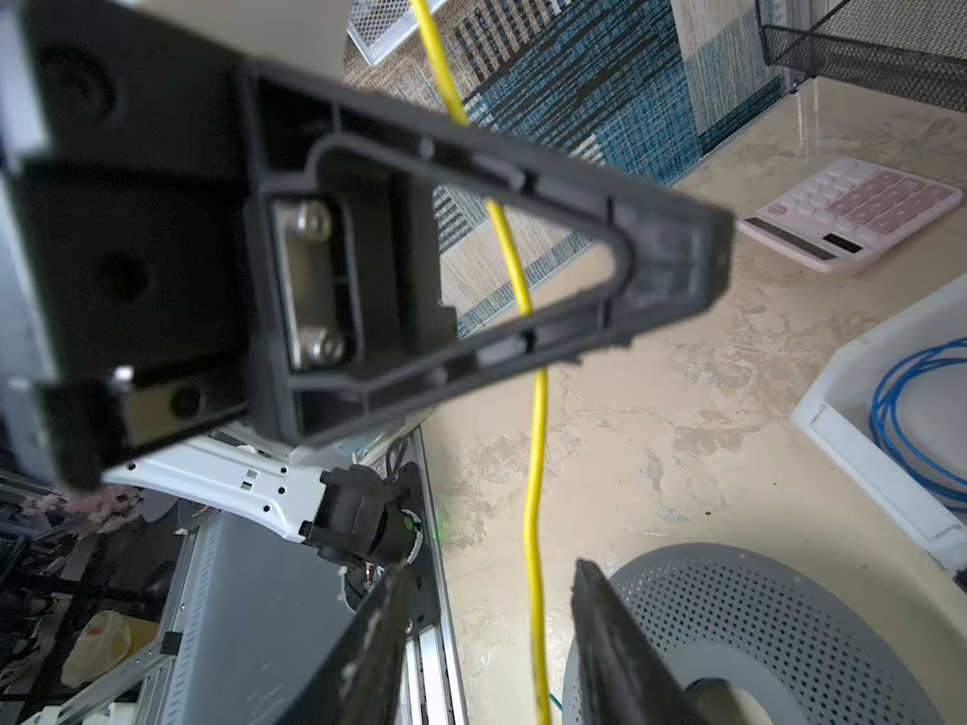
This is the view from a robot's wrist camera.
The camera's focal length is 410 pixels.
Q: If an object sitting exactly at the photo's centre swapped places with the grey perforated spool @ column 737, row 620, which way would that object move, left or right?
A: Right
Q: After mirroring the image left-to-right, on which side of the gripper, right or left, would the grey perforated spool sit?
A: Left
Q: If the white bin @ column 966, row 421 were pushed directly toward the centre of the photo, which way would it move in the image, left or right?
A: Left
